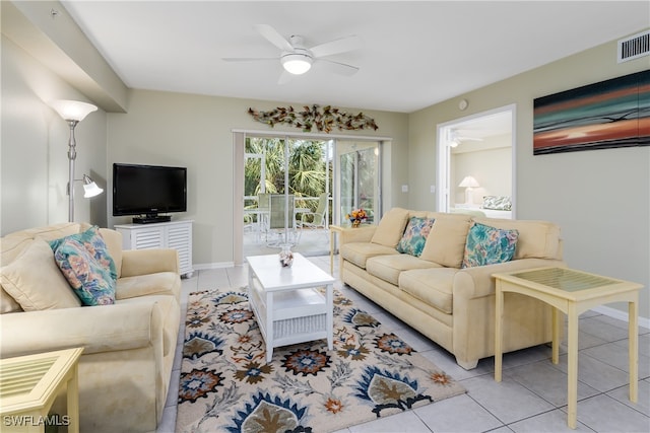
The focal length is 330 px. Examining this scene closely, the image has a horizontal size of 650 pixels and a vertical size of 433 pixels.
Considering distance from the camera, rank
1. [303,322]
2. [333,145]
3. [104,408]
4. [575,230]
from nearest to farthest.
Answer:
[104,408]
[303,322]
[575,230]
[333,145]

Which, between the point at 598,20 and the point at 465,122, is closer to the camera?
the point at 598,20

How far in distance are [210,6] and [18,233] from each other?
1.97 m

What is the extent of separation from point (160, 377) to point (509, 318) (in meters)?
2.07

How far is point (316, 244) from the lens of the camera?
6.63 metres

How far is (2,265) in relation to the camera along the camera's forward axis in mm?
1551

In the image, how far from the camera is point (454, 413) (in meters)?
1.73

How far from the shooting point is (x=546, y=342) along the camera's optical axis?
7.70ft

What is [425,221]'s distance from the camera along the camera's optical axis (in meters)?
3.44

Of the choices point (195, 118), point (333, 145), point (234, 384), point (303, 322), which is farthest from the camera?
point (333, 145)

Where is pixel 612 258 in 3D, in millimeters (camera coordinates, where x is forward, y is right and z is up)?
(3088, 2678, -387)

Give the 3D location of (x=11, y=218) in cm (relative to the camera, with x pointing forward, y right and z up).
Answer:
(227, -214, -1)

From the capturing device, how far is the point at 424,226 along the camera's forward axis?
3.40m

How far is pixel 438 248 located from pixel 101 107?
14.1 feet

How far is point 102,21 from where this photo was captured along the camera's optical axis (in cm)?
267

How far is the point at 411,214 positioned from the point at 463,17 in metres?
1.92

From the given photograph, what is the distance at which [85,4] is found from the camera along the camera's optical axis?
2.41 meters

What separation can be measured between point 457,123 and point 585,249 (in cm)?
247

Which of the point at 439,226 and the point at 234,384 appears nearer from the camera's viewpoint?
the point at 234,384

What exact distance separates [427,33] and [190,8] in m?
1.95

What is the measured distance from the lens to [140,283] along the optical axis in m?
2.43

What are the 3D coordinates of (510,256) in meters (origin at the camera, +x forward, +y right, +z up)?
(2.42, 1.35, -0.29)

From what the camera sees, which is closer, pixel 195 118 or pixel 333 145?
pixel 195 118
